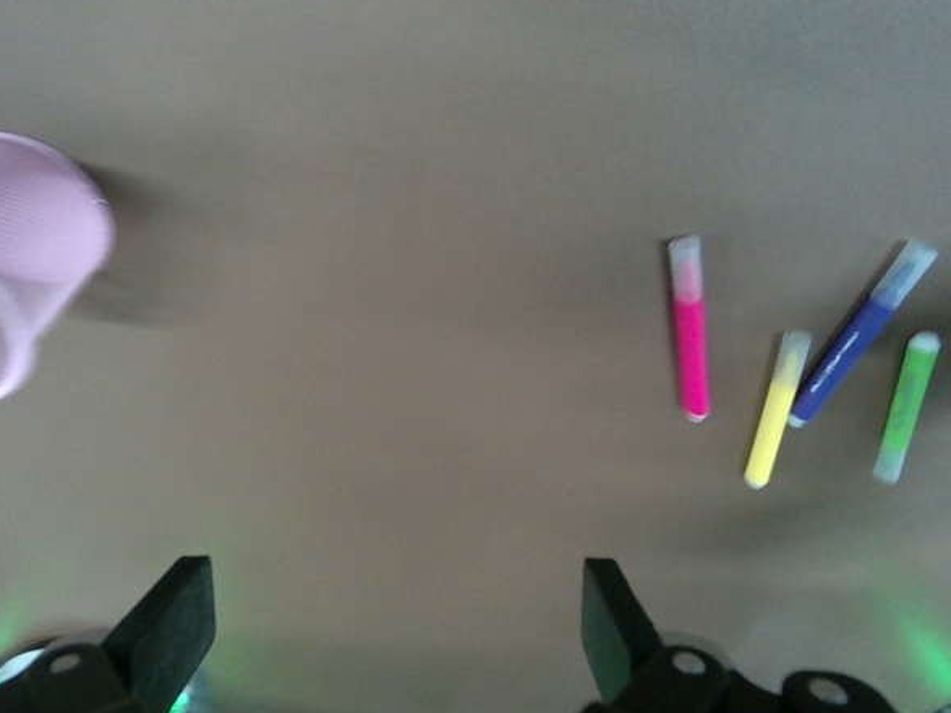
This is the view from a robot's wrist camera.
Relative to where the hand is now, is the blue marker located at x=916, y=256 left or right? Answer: right
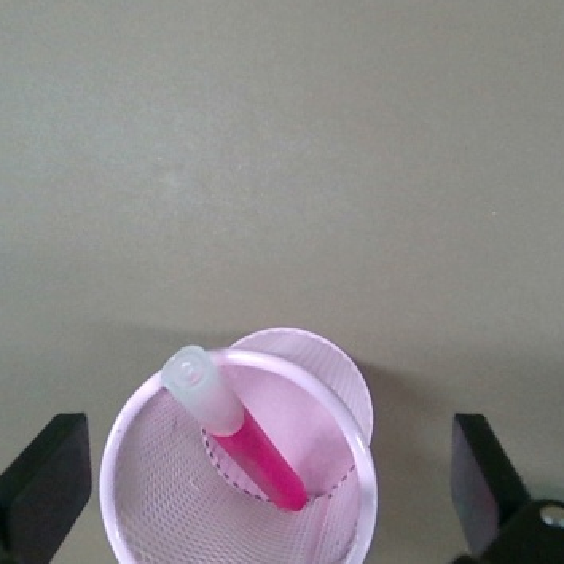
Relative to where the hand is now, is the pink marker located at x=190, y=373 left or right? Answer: left
